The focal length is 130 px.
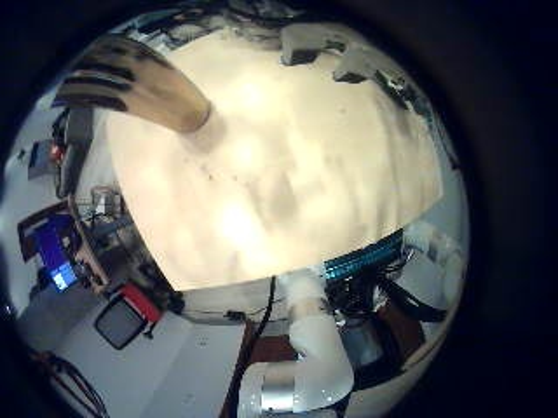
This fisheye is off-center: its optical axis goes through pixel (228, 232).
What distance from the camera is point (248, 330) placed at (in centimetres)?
137.0

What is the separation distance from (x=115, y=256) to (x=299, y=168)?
2.260 meters

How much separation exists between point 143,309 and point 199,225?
142.1 cm

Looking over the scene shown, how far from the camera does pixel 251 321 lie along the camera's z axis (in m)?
1.477

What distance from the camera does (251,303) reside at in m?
1.360

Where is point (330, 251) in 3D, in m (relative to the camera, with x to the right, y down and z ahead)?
(0.238, 0.047, 0.261)

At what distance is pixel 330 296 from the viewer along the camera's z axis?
0.350 meters

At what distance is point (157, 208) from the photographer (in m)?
0.335

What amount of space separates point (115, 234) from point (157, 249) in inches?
68.27

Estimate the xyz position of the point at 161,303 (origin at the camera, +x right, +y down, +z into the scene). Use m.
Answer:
(-0.804, 0.845, 1.293)

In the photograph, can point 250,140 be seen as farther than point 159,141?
No

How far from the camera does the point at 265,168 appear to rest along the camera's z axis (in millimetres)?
238

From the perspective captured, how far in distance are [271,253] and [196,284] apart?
0.267m

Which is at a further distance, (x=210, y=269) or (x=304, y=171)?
(x=210, y=269)

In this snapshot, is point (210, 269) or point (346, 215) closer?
point (346, 215)

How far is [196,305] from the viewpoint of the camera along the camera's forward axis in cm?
161.4

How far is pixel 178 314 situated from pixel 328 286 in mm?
2077

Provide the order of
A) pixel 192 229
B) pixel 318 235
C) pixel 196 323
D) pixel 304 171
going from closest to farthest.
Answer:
pixel 304 171
pixel 318 235
pixel 192 229
pixel 196 323

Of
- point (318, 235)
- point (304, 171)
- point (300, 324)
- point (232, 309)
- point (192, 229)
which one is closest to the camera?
point (300, 324)

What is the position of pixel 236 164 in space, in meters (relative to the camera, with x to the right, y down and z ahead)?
(0.013, -0.139, 0.249)

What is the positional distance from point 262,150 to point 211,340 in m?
1.879

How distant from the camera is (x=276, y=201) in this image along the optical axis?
0.841 feet

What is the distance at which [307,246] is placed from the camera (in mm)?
272
